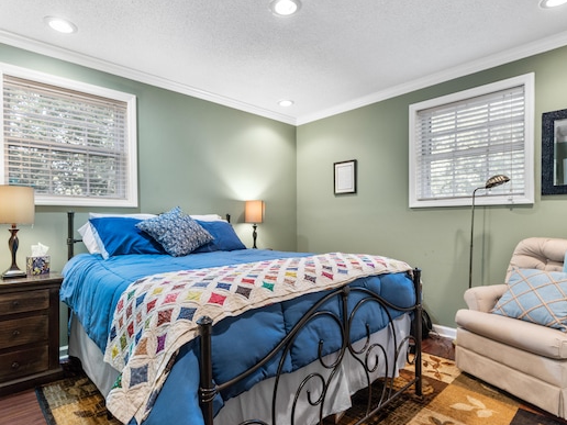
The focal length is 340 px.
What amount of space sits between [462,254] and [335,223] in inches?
60.2

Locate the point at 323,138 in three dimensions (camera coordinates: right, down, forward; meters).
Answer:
(0.53, -0.96, 4.44)

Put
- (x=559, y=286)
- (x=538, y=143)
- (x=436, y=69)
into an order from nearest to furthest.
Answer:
(x=559, y=286)
(x=538, y=143)
(x=436, y=69)

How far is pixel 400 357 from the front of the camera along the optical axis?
2.11 meters

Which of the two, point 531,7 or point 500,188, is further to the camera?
point 500,188

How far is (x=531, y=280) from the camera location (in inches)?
91.0

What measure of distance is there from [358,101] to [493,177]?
183cm

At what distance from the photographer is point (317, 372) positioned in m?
1.58

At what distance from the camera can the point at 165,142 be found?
3431mm

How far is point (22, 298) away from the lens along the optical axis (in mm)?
2195

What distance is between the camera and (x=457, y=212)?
3219 millimetres

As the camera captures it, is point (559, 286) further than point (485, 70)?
No

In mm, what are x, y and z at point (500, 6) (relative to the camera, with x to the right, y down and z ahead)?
(1458, -1385, 2304)

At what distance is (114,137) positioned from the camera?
10.4 ft

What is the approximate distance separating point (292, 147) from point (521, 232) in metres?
2.89

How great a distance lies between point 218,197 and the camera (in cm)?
387

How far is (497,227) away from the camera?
117 inches

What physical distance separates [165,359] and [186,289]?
279mm

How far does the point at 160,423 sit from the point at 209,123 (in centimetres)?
330

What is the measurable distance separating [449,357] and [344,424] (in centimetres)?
139

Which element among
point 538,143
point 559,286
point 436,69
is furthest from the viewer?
point 436,69

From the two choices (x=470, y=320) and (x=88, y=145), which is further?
(x=88, y=145)

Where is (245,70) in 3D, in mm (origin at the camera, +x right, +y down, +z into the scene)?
(-362, -1348, 3238)
